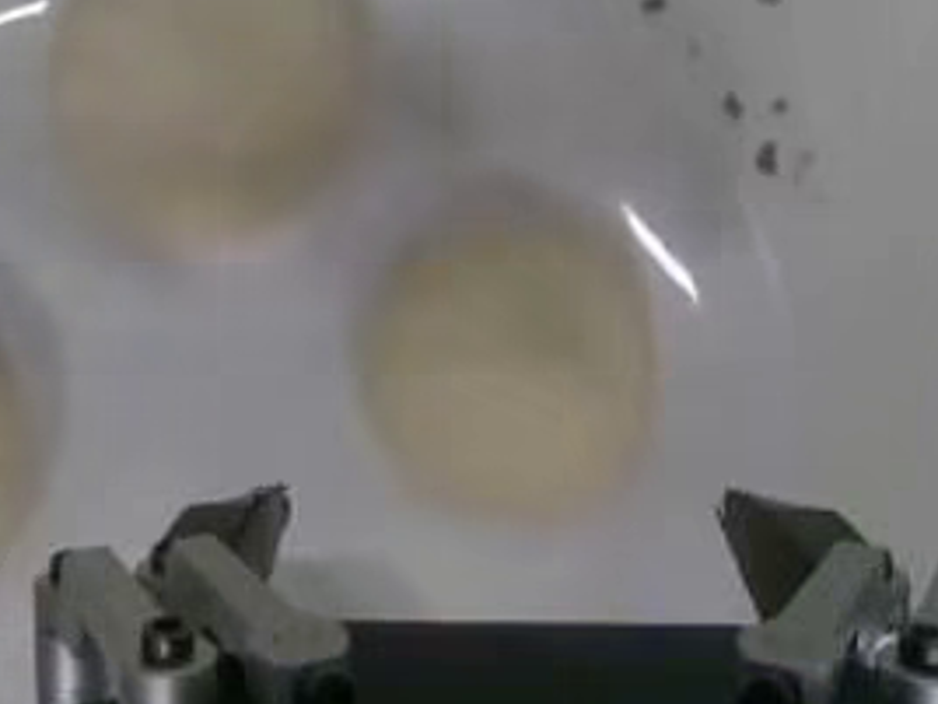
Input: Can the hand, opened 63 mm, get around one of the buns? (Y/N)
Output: N
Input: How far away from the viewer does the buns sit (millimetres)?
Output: about 325 mm
